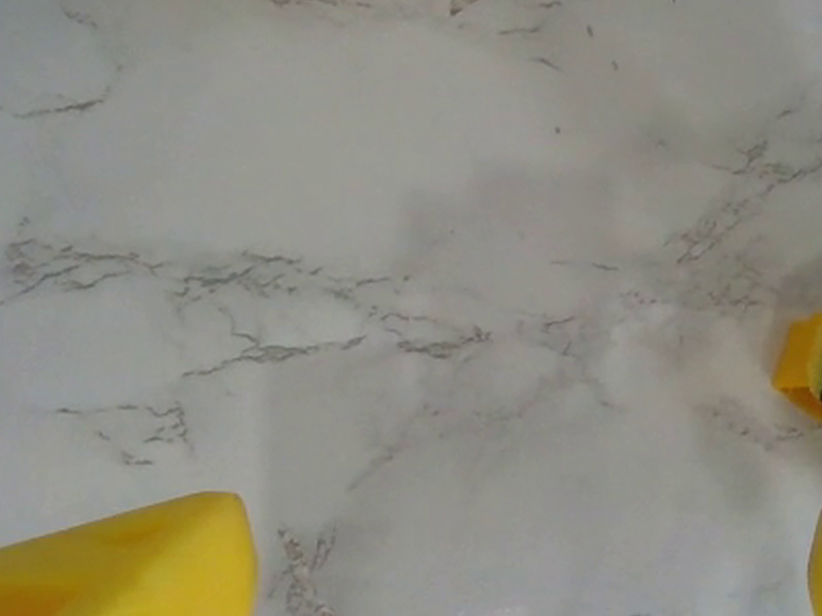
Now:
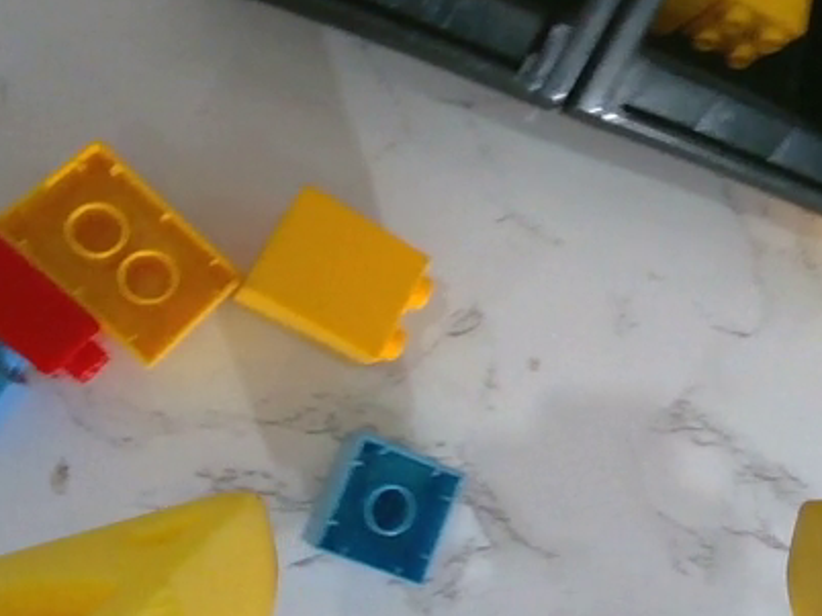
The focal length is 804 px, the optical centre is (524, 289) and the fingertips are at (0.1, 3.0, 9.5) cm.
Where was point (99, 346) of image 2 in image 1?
out of view
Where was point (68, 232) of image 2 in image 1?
out of view
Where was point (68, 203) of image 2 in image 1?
out of view
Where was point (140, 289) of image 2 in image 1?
out of view
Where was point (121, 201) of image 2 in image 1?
out of view
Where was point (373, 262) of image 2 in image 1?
out of view
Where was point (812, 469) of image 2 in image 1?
[306, 236]
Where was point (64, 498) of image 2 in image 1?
out of view
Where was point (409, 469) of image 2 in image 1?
out of view
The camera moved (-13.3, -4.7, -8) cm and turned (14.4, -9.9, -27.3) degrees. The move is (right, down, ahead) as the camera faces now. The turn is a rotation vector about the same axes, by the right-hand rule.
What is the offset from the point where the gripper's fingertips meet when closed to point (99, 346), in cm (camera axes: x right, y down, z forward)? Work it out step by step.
In image 1: out of view, so can't triangulate
Depth by eye ~ 18.6 cm
Right of the camera ~ -10.0 cm
Down from the camera ~ 1.4 cm
Offset = (right, down, depth) - fingertips = (-10.0, 1.4, 18.6) - (0.1, 3.0, 9.5) = (-10.1, -1.6, 9.1) cm
Between the fingers? no
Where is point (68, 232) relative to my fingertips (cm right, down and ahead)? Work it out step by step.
In image 1: out of view, so can't triangulate
Depth by eye ~ 18.7 cm
Right of the camera = (x - centre x) * depth / focal length = (68 - 524) * 18.7 / 804 = -10.6 cm
Down from the camera = (y - centre y) * depth / focal length = (232 - 289) * 18.7 / 804 = -1.3 cm
Offset = (right, down, depth) - fingertips = (-10.6, -1.3, 18.7) - (0.1, 3.0, 9.5) = (-10.7, -4.3, 9.2) cm
Between the fingers? no
